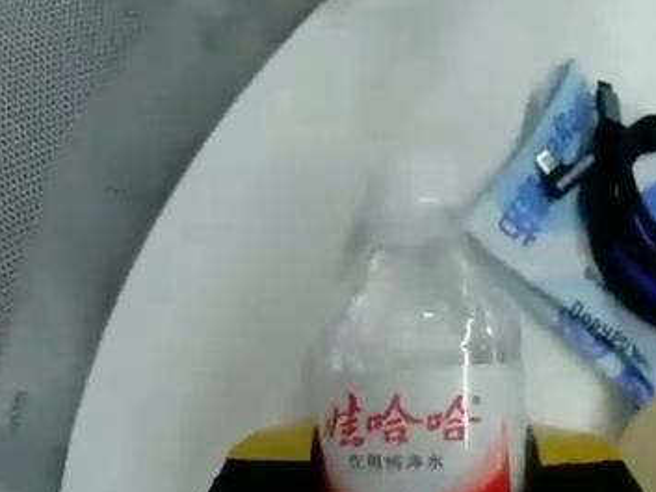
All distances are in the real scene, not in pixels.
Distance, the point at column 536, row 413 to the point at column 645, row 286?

I'd say 6.1 centimeters.

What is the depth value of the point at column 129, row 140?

About 19.0 centimeters.

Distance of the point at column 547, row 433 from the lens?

Approximately 8.3 centimeters.

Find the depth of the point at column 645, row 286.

Estimated at 10.5 centimeters.

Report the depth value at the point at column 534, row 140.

The camera is 13.0 centimeters from the point at column 534, row 140.

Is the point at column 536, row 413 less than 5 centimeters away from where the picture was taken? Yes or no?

no

